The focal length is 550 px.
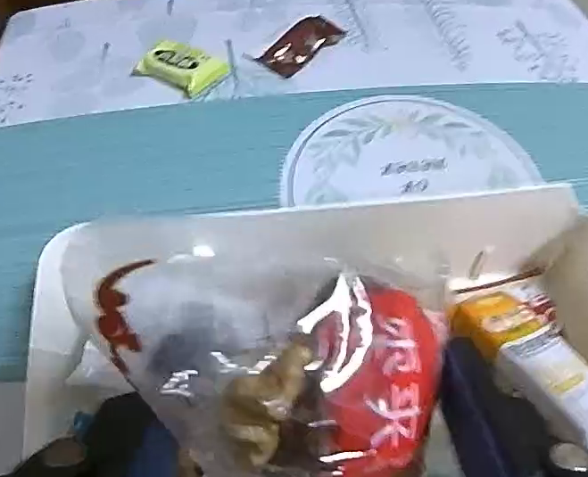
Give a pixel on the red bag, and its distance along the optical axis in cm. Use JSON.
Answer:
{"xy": [359, 392], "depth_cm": 9.3}

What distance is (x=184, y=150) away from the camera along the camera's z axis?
0.403 metres

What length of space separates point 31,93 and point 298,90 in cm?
23.9

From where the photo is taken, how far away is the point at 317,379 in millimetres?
93

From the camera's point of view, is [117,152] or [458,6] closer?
[117,152]

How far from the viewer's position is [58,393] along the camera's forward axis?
0.747 feet

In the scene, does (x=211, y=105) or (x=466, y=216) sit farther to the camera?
(x=211, y=105)

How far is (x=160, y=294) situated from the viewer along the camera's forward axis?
0.097m

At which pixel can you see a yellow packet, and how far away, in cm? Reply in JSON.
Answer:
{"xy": [180, 67], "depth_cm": 43.2}

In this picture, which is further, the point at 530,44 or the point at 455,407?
the point at 530,44

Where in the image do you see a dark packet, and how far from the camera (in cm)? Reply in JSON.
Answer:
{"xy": [301, 45], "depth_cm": 46.1}

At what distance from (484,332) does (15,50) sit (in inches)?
19.31

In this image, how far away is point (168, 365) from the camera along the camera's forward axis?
3.65 inches

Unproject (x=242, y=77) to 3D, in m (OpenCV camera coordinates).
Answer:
(-0.045, -0.137, 0.452)

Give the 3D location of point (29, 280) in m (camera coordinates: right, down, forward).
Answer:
(-0.177, 0.030, 0.337)

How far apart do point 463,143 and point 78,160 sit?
0.987 ft

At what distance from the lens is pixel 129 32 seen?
489mm

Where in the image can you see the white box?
[64, 285]

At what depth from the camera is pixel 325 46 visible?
47.9 cm

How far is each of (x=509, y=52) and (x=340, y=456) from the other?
0.500m

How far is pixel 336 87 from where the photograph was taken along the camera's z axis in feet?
1.466
